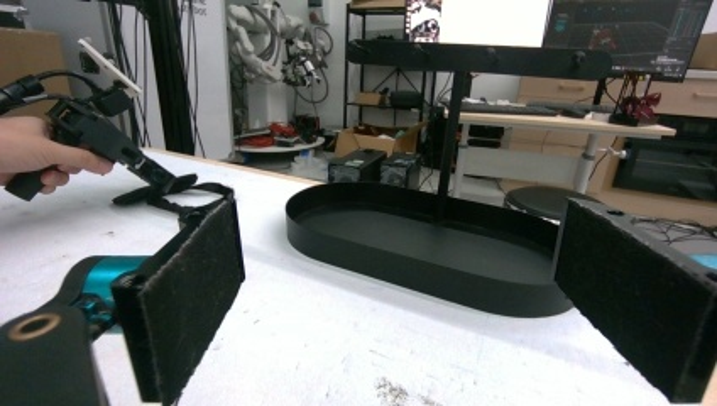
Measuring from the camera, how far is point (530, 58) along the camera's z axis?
315mm

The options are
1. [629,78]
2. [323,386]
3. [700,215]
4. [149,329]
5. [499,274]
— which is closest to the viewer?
[149,329]

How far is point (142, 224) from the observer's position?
404 mm

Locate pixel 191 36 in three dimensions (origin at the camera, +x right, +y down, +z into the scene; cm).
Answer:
(-101.4, -101.4, 223.1)

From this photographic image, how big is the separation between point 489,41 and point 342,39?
210.6 centimetres

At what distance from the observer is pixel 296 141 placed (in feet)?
10.081

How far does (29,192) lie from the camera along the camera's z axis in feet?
1.216

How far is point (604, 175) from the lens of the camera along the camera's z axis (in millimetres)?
2323

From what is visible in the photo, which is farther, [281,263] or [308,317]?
[281,263]

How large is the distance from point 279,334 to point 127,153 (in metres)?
0.290

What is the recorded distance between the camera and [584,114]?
1459 mm

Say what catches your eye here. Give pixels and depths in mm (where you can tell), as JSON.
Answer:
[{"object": "bow tie", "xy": [208, 190]}, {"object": "black oval tray", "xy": [423, 246], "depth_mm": 384}]

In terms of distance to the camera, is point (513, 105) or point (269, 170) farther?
point (269, 170)

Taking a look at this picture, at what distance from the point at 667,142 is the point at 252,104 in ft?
9.611

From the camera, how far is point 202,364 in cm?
22.4

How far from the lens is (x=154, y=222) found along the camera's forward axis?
0.408m

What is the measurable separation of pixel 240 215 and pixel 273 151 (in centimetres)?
251.9

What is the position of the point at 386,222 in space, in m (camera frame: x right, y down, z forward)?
(0.033, 0.024, 0.434)
